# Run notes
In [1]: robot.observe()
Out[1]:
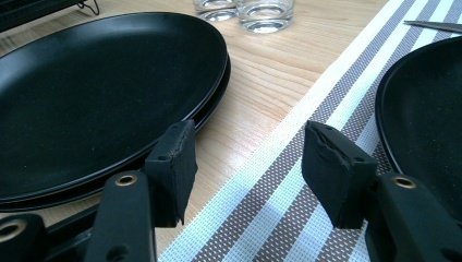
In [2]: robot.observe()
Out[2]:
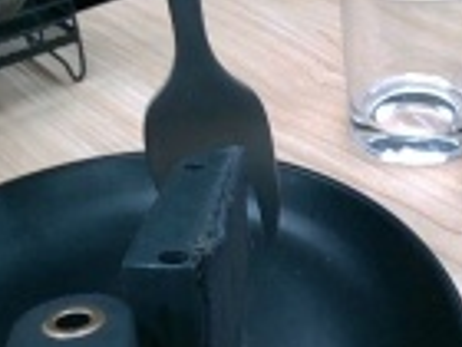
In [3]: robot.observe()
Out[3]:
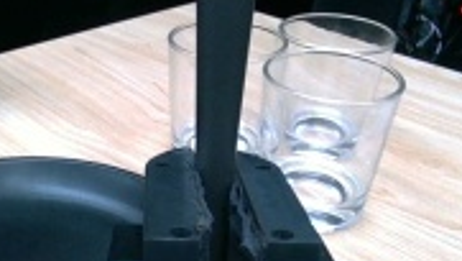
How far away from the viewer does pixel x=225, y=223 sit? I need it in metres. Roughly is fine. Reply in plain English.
The depth is 0.11 m.

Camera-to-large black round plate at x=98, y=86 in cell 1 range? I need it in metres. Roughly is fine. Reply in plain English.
Maybe 0.19 m.

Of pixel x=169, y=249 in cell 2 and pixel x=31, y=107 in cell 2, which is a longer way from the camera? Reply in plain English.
That's pixel x=31, y=107 in cell 2.

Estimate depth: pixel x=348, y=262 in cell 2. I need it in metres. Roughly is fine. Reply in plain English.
Estimated at 0.24 m.

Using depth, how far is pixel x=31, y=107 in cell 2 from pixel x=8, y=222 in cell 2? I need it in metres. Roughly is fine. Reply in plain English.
My estimate is 0.15 m.

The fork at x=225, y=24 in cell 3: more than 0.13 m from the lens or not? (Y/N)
N

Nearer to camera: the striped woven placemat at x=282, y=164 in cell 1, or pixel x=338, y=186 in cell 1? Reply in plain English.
Pixel x=338, y=186 in cell 1 is in front.

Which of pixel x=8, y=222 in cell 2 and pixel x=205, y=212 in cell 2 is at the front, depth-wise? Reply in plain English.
Pixel x=205, y=212 in cell 2 is closer to the camera.

